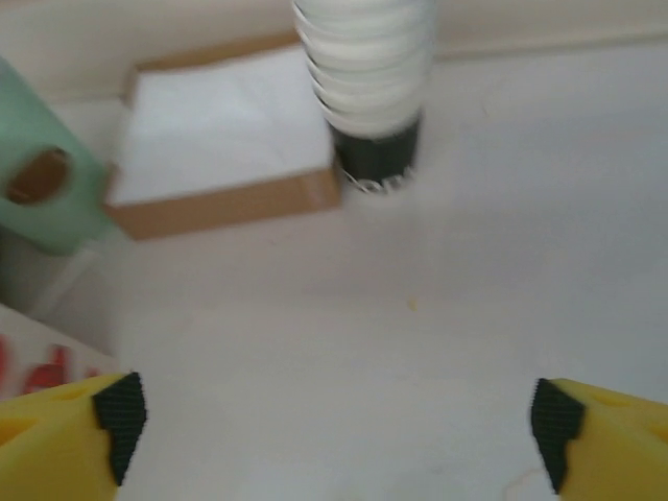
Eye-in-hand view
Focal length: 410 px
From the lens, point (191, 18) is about 46.5 centimeters away.
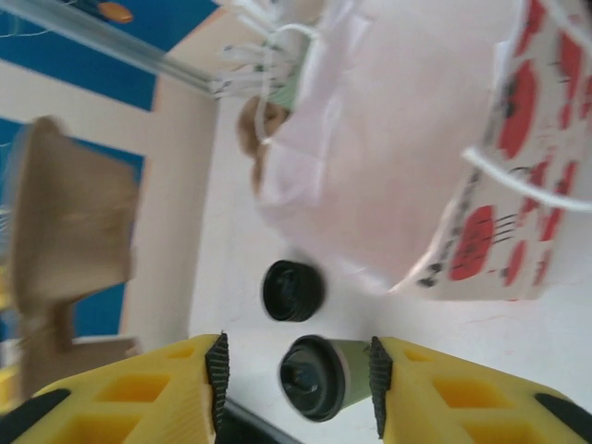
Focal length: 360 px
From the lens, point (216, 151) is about 87.0 centimeters away.
